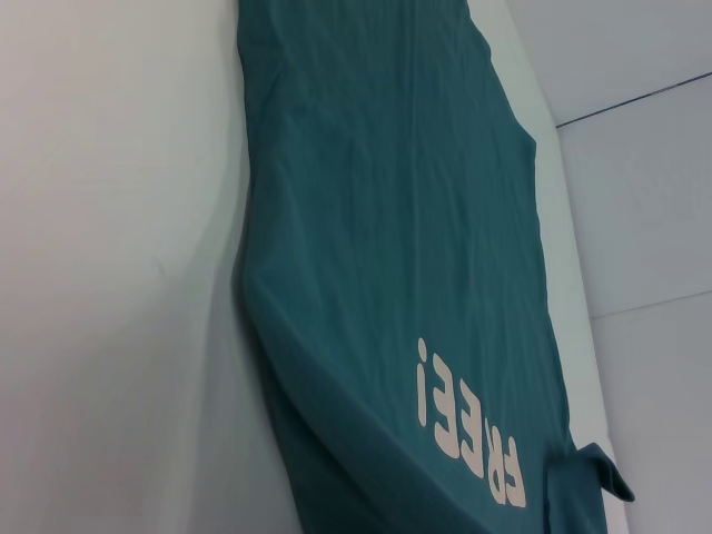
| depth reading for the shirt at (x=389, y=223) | 36.7 centimeters. |
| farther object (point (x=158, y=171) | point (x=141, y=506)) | Point (x=158, y=171). |
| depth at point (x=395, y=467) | 23.1 centimeters. |
